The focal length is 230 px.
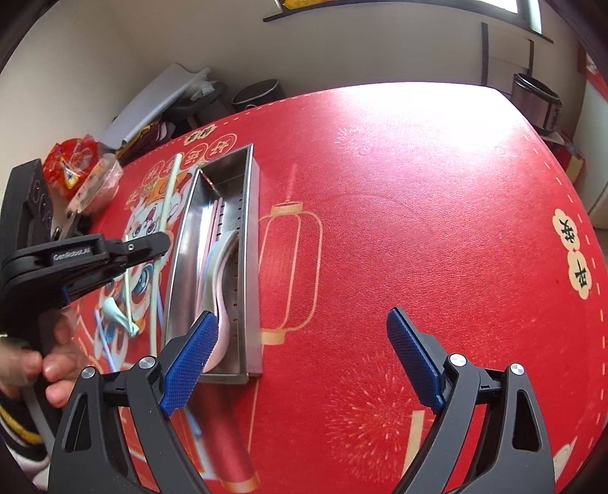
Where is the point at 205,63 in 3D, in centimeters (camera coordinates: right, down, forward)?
(-48.7, -97.3, 84.0)

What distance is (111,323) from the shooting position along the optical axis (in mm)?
274

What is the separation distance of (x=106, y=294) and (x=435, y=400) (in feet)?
1.538

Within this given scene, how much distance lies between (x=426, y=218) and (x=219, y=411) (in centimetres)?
27.0

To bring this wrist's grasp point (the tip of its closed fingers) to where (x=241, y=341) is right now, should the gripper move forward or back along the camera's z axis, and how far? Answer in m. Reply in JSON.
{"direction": "forward", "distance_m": 0.031}

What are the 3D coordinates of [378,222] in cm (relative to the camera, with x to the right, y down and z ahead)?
(7.7, -2.9, 21.8)

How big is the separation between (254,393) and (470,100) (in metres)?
0.538

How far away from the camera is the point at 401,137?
26.7 cm

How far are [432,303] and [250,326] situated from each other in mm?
149

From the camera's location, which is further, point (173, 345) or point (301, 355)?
point (301, 355)

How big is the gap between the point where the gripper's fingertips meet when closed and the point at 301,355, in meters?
0.071

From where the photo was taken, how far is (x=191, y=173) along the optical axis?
38.6 cm

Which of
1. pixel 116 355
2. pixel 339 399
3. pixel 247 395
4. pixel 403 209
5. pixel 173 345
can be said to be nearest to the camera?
pixel 173 345

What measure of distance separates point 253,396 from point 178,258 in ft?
0.523

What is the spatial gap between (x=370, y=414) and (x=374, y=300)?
0.094m

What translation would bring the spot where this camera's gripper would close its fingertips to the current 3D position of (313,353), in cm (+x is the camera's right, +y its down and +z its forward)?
(1.0, 4.6, 4.9)

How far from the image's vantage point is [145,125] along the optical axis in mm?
693

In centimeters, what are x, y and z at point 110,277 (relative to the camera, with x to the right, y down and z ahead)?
(-17.0, 2.3, 15.9)

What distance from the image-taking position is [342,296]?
19.5 centimetres

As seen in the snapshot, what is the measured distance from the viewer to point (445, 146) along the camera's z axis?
0.783 ft

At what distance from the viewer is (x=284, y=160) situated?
1.018 ft

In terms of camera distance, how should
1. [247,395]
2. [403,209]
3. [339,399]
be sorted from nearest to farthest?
[339,399] → [247,395] → [403,209]

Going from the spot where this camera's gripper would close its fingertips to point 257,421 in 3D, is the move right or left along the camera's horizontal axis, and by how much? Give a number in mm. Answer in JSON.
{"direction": "left", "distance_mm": 38}

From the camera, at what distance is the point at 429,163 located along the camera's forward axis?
0.764 ft

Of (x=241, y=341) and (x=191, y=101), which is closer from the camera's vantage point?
(x=241, y=341)

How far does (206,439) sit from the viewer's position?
6.27 inches
